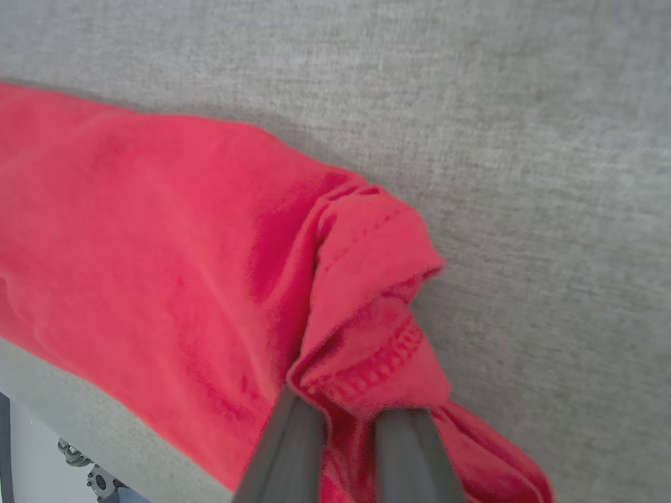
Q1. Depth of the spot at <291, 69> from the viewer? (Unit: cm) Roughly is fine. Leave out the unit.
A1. 10

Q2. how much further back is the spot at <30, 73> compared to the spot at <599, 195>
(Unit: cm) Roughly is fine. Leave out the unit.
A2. 7

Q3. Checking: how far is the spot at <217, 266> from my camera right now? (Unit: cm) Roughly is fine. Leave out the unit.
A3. 10

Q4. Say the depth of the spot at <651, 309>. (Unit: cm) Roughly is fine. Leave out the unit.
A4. 7

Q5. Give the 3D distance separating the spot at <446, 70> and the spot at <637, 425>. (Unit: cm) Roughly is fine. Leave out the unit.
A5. 9

